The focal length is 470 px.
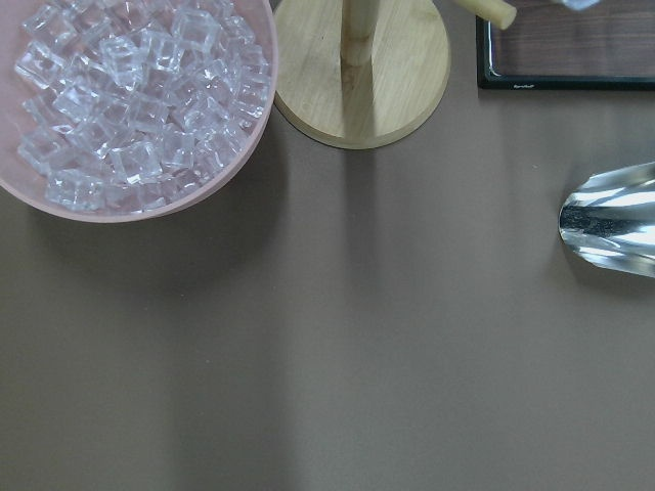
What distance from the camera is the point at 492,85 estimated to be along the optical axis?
1.258 feet

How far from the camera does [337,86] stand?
37.6 cm

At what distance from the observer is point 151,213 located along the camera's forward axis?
0.279 m

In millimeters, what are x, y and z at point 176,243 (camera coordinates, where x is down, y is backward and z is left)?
(0, -373, 120)

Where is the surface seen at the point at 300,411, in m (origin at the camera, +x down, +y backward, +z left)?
(0.129, -0.363, 0.022)

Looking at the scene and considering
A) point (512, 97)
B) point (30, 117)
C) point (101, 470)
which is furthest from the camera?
point (512, 97)

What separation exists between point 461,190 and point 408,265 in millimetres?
74

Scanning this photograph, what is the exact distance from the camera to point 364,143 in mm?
377

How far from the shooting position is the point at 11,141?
12.22 inches

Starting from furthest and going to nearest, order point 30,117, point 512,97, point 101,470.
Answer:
point 512,97, point 101,470, point 30,117

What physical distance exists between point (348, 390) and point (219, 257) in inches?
5.68

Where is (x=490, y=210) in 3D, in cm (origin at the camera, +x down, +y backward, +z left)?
(-2.7, -38.0, -13.0)

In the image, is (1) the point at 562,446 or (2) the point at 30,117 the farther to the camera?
(1) the point at 562,446

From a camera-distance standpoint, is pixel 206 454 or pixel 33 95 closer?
pixel 33 95

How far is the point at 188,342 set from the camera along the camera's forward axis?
367 millimetres

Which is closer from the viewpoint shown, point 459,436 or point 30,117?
point 30,117

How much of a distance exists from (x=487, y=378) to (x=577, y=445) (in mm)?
86

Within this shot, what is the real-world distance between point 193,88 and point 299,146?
9.2 cm

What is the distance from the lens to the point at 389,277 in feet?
1.227

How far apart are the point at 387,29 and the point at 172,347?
0.304m

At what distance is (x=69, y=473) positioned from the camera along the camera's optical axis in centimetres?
35.6

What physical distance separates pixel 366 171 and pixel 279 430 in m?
0.213

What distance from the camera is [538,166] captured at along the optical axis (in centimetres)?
38.3
